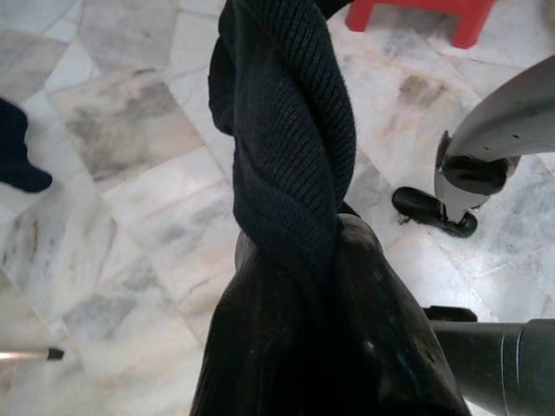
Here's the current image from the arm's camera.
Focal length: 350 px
Relative to the camera, the surface at [119, 278] sits at a depth of 84.5 cm.
From where the picture was taken, the surface at [144, 268] is about 84.2 cm away.
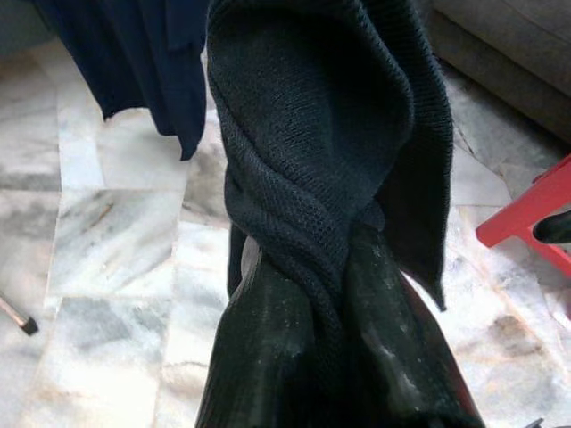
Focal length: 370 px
Relative to the camera, the surface at [211, 274] sits at a depth of 86.0 cm.
From where the picture was taken, the surface at [359, 234] is about 7.0 cm away.
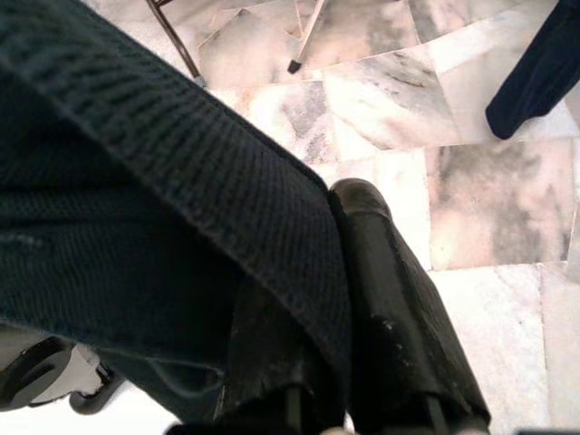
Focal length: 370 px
Relative to the camera, the surface at [400, 73] sits at a depth of 97.8 cm.
From where the picture was taken, the surface at [538, 251] is about 78.1 cm away.
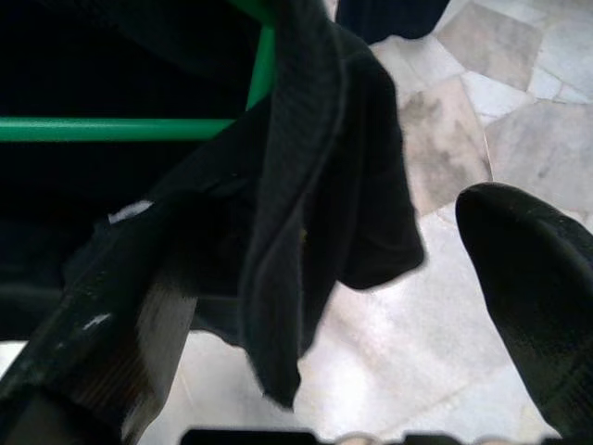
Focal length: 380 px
Relative to the camera, the surface at [343, 359] sits at a depth of 69.6 cm.
From where the picture was taken, the surface at [446, 115] is about 91.4 cm away.
